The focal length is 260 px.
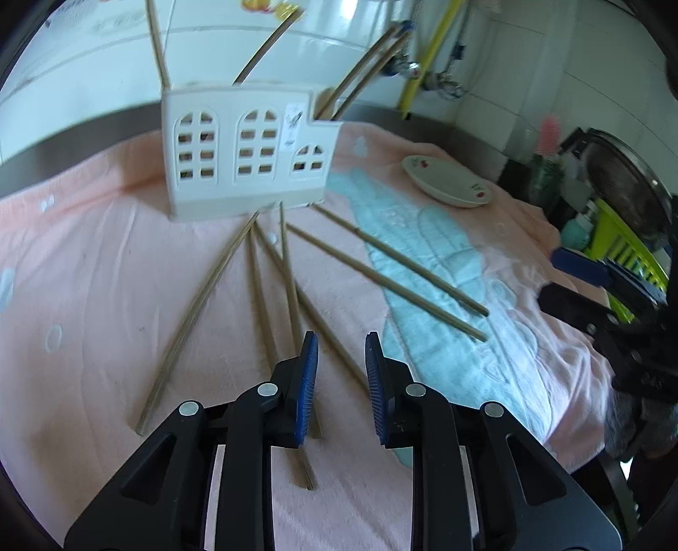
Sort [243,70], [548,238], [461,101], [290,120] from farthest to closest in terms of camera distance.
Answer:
[461,101]
[548,238]
[290,120]
[243,70]

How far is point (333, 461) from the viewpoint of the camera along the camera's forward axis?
0.408 feet

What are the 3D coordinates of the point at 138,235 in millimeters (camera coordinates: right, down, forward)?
(-210, -40, 207)

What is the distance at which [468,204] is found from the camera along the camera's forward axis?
0.396m

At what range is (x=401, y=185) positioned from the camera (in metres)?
0.427

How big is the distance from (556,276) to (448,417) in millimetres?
424

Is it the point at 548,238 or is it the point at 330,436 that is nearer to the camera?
the point at 330,436

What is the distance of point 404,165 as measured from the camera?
435 millimetres

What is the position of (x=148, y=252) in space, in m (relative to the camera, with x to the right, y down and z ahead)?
(-0.183, -0.020, 0.197)

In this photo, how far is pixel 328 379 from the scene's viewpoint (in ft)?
0.535

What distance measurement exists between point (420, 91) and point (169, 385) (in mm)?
630

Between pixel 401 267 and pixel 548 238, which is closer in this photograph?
pixel 401 267

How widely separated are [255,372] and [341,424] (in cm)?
6.4

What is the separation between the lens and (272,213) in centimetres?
28.0

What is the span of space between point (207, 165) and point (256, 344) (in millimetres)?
176

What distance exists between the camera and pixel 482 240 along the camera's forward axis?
355 millimetres

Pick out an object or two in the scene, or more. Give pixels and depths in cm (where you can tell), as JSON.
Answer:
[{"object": "white plastic utensil holder", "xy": [250, 153], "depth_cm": 22.5}, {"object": "white bowl", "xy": [446, 186]}, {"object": "green rack", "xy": [618, 250]}]

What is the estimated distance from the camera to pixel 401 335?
0.666ft
